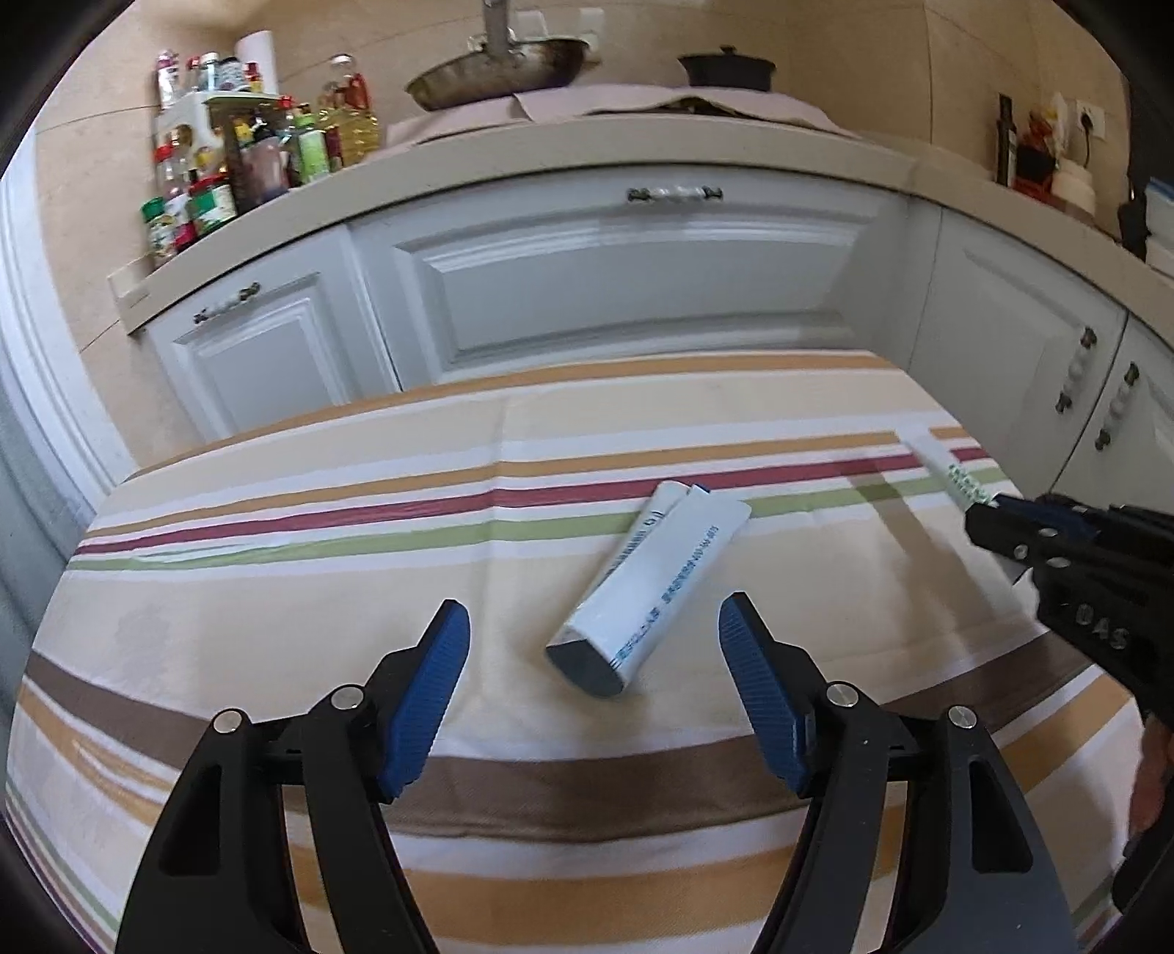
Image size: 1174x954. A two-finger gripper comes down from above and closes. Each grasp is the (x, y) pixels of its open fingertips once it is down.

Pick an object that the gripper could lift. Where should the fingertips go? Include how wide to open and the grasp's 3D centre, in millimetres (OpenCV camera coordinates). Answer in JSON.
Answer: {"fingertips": [[583, 526], [730, 635]], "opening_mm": 73, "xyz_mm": [21, 30, 161]}

